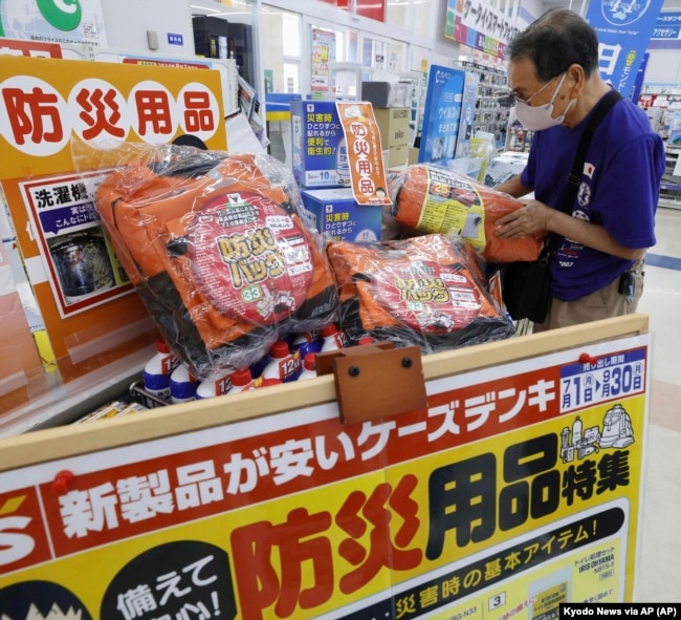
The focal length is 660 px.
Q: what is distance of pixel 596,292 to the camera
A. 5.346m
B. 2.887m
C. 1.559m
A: C
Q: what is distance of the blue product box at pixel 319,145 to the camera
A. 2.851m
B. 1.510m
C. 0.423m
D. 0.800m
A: B
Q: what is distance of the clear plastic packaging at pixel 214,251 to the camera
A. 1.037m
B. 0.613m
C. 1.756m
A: A
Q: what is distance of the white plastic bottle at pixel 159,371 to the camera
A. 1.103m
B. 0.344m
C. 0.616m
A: A
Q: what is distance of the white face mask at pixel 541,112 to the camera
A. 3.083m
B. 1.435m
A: B
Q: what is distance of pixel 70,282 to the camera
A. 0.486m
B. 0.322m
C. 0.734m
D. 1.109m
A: D
